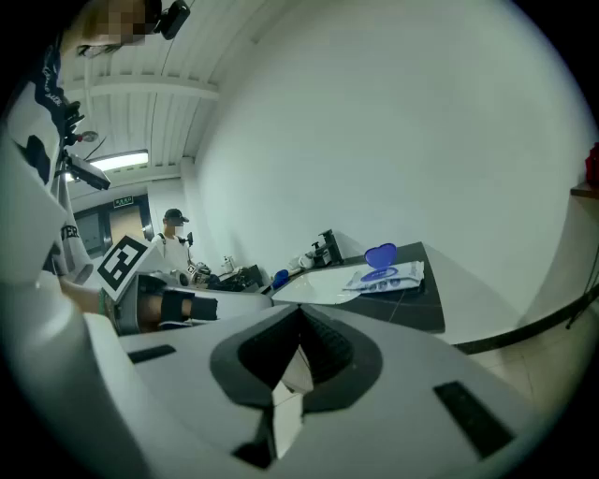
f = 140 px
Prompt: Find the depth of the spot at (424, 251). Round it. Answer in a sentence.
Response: Its depth is about 16 inches.

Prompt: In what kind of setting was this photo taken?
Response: The photo was taken indoors, in a room with plain pale walls and a ceiling light.

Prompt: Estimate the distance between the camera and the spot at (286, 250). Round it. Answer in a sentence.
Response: That's 40 inches.

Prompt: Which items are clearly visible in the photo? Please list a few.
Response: Gripper jaws, black-and-white square marker, person in a cap, table, soft pack, ceiling light

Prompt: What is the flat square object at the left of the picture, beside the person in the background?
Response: It is a white square marker with a black-and-white pattern.

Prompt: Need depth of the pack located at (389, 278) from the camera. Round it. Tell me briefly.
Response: Maybe 12 inches.

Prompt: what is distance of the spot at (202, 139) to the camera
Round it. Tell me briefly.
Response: Estimated at 67 inches.

